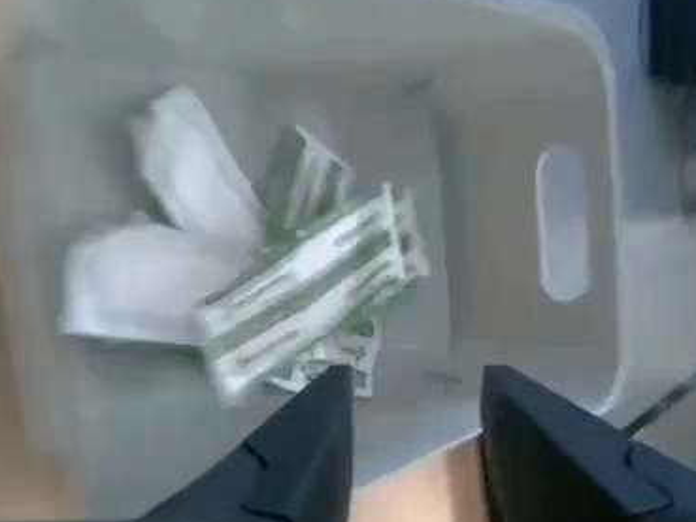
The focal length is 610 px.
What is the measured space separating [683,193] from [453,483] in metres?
2.862

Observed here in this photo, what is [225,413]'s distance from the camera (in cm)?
19.9

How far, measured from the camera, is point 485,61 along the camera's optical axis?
0.222 m

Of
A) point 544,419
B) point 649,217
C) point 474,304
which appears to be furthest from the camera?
point 649,217

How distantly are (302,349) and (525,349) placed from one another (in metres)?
0.100

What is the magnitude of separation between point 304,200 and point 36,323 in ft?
0.306

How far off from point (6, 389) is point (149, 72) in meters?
0.098

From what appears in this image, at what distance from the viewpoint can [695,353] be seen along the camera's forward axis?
278.9cm

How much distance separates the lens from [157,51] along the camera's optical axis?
0.581ft

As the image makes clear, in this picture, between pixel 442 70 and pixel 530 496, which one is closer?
pixel 530 496

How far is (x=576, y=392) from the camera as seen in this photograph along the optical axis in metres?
0.221

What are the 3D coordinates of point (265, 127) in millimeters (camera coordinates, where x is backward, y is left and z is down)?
(-212, 28, -46)

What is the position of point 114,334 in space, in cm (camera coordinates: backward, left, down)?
(-16.2, 6.2, 2.0)

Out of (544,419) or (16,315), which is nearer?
(544,419)

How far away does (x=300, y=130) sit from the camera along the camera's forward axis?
0.728 ft

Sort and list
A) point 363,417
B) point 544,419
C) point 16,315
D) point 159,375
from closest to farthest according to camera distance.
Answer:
1. point 544,419
2. point 16,315
3. point 159,375
4. point 363,417

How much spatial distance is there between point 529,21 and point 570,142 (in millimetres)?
54

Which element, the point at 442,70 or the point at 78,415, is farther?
the point at 442,70

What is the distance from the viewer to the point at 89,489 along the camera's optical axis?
0.570 feet

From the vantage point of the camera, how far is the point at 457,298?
270 mm

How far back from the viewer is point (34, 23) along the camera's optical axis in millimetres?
169

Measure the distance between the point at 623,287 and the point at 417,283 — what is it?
8.2 centimetres

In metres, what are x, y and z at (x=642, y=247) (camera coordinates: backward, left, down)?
(-2.450, -1.206, -0.054)
